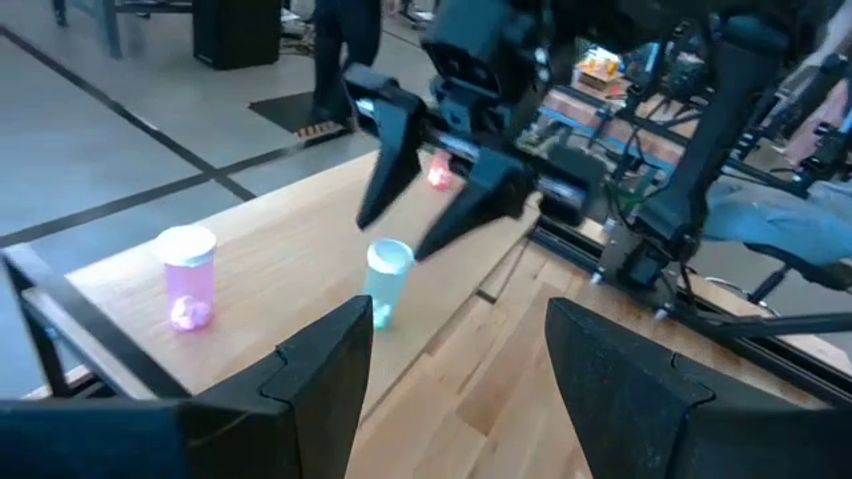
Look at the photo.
How much lateral travel brings the tool tip in line with the pink bottle at (x=184, y=244)? Reply in plain English.

The lateral shift required before the jaws line up with the pink bottle at (x=184, y=244) is 13.8 cm to the left.

How far forward, along the gripper's axis, is the pink bottle at (x=184, y=244) from the tips of the jaws? Reply in plain English.

Depth-wise, along the approach, the pink bottle at (x=184, y=244) lies in front of the fingers by 11.3 cm.

